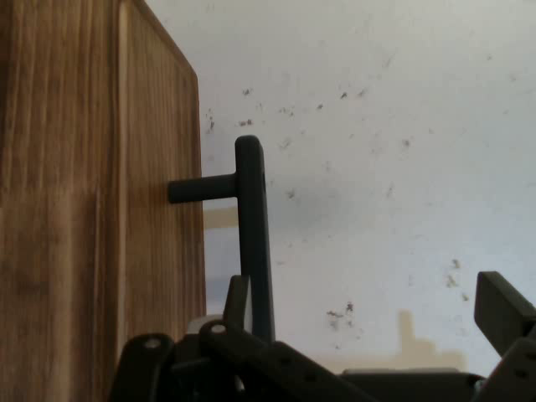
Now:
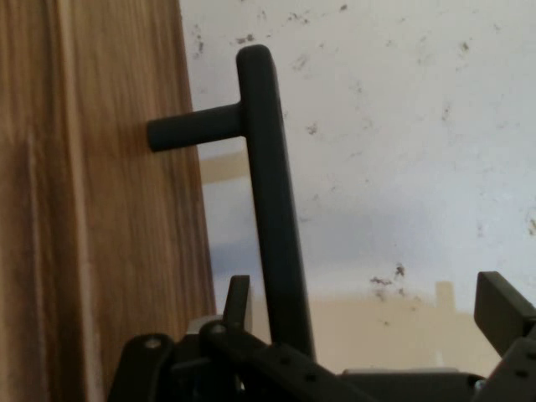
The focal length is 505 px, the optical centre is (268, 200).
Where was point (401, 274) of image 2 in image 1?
[350, 309]
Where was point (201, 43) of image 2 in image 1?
[212, 123]
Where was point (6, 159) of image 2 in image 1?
[81, 204]
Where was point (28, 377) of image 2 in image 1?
[82, 344]
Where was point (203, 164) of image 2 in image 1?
[205, 215]
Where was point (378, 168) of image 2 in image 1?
[337, 228]
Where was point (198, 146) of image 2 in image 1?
[203, 202]
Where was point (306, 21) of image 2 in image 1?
[292, 114]
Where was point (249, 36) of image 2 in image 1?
[249, 121]
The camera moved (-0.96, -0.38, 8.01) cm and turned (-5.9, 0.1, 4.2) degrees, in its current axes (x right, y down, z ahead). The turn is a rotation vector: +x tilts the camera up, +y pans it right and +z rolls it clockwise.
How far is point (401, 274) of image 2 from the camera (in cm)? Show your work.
In image 1: (350, 309)
Lens distortion: small
Corrected for the turn = (350, 309) rotated by (5.9, -0.1, -4.2) degrees = (354, 249)
Shift in x = 354 - 401 = -47 px
Pixels from centre = 354 - 268 = 86 px
Depth = (focal length * move right - pixels from centre * move ahead) / shift = (505 * (-0.96) - 86 * 8.01) / (-47) = (-484.8 - 688.86) / (-47) = -1173.66 / (-47) = 25.0 cm
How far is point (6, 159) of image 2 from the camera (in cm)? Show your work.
In image 1: (81, 204)
Lens distortion: small
Corrected for the turn = (81, 204) rotated by (5.9, -0.1, -4.2) degrees = (78, 166)
Shift in x = 78 - 6 = 72 px
Pixels from centre = 78 - 268 = -190 px
Depth = (focal length * move right - pixels from centre * move ahead) / shift = (505 * (-0.96) - (-190) * 8.01) / 72 = (-484.8 - (-1521.9)) / 72 = 1037.1 / 72 = 14.4 cm
